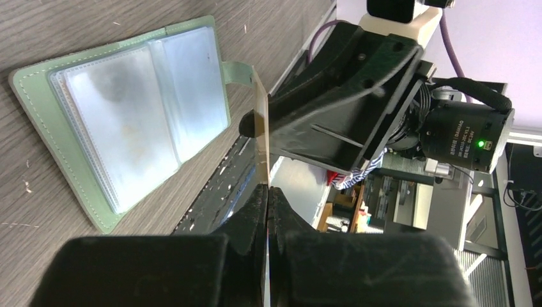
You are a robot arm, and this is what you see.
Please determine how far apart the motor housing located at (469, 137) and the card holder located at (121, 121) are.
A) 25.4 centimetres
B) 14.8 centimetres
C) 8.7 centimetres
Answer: A
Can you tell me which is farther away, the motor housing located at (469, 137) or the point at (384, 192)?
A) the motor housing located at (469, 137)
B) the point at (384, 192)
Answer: B
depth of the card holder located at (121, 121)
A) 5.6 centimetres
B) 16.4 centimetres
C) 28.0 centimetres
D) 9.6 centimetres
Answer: B
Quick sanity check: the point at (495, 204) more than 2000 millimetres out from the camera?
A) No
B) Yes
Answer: B
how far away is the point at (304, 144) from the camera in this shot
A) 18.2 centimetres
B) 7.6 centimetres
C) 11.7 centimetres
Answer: A
